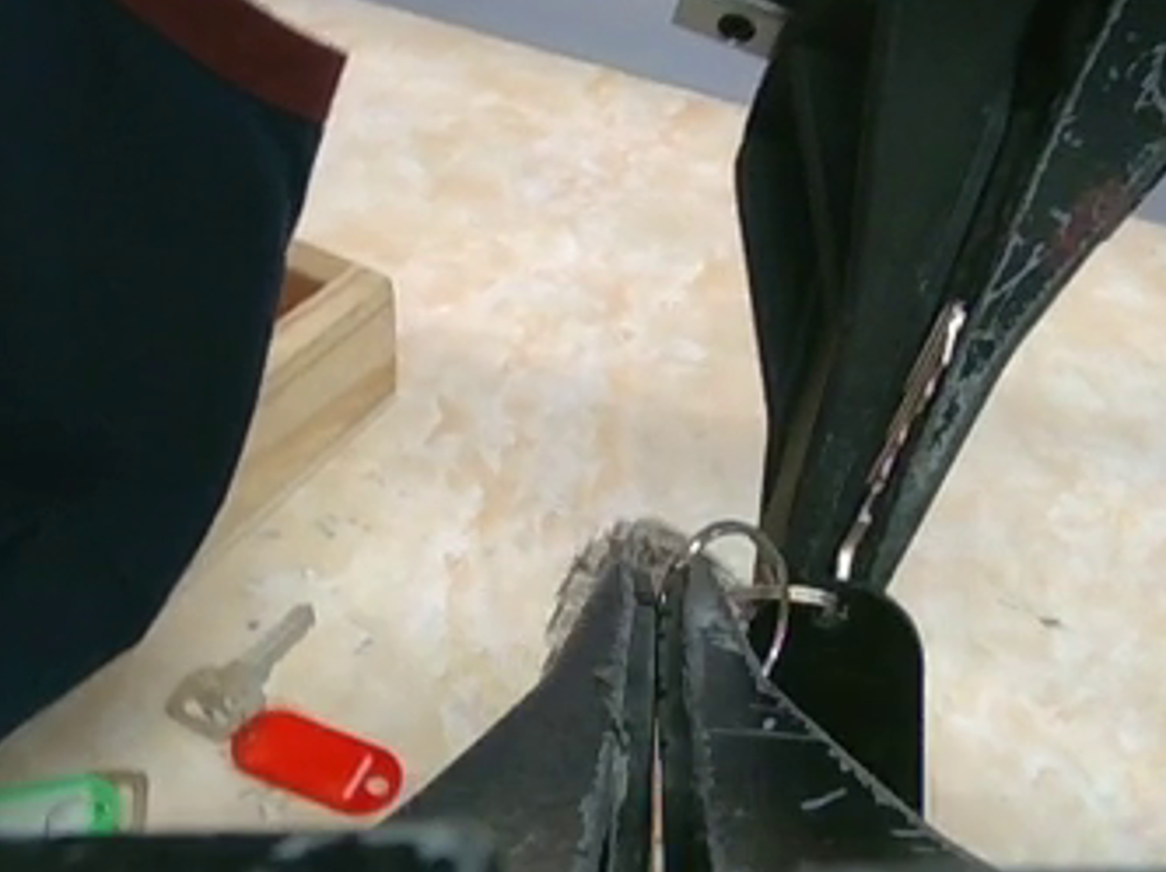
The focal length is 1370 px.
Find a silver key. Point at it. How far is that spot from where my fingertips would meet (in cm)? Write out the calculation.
Where the fingertips would meet: at (663, 602), depth ≈ 14.9 cm
Silver key: at (222, 695), depth ≈ 38.6 cm
Forward = object depth − fingertip depth = 38.6 − 14.9 = 23.7 cm
Right of the fingertips ≈ -12.3 cm
Down from the fingertips ≈ 5.7 cm
Straight-line distance = √(forward² + right² + down²) = √(23.7² + (-12.3)² + 5.7²) = 27.3 cm
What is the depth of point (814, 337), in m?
0.18
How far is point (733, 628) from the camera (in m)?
0.12
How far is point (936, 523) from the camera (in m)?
0.47
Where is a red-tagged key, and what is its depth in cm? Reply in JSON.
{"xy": [281, 747], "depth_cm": 37.3}
